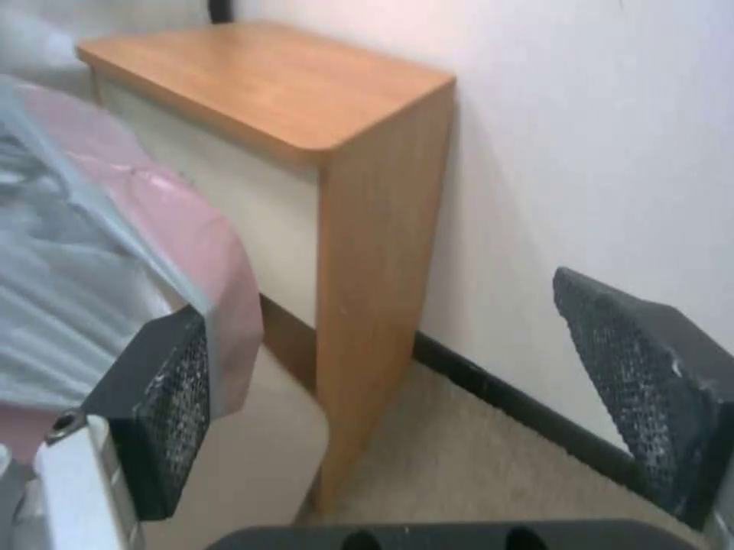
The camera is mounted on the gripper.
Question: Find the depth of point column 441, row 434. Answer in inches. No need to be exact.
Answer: 27 in

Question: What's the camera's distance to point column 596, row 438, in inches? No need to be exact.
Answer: 25 in

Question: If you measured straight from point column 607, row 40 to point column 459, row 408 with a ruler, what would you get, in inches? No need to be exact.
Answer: 20 in

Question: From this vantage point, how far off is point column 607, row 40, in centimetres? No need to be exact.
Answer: 45 cm

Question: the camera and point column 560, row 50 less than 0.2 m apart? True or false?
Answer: false

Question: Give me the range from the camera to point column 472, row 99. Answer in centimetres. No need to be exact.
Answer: 56 cm

